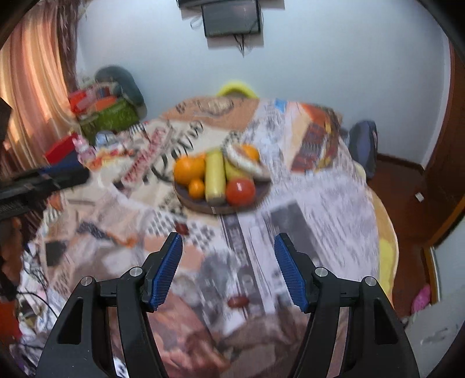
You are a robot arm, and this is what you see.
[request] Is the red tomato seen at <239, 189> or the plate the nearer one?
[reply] The red tomato
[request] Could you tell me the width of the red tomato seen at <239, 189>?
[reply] Roughly 4.8 cm
